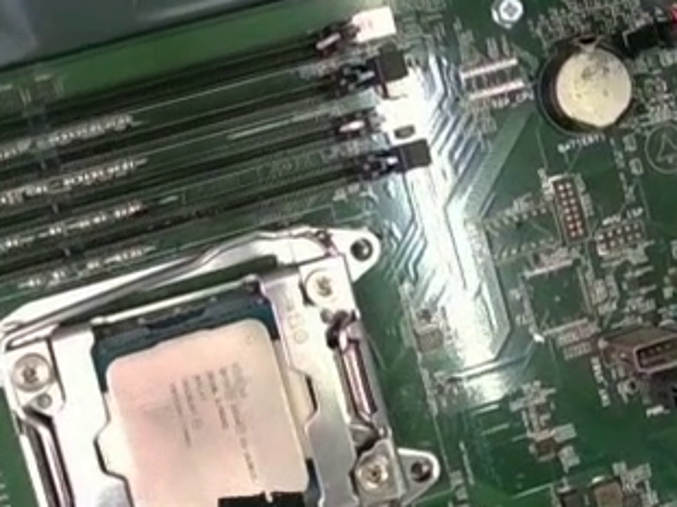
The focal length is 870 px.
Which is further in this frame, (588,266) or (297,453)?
(588,266)

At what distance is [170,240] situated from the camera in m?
0.20

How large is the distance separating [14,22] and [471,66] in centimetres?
11.2

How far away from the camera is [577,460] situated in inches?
9.02

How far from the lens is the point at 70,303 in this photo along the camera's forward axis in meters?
0.19

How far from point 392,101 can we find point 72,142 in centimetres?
7.4

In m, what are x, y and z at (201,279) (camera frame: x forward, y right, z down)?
(0.200, -0.032, 0.006)

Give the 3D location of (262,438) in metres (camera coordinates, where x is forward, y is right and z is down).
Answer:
(0.200, -0.018, 0.042)

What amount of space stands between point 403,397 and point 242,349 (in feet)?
0.14

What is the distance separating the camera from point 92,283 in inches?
7.65

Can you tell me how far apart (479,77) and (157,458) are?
0.12m

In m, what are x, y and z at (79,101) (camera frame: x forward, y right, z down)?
(0.191, -0.059, -0.035)

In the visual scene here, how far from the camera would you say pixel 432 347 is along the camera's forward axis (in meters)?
0.22

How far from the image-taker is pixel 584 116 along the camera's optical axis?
21.9 centimetres

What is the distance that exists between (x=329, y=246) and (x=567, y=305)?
0.06 m

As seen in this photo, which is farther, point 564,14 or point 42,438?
point 564,14

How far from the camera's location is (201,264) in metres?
0.20

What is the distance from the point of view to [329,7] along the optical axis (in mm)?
204

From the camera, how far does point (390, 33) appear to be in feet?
0.64

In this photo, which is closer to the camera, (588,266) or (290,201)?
(290,201)

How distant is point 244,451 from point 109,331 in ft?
0.14
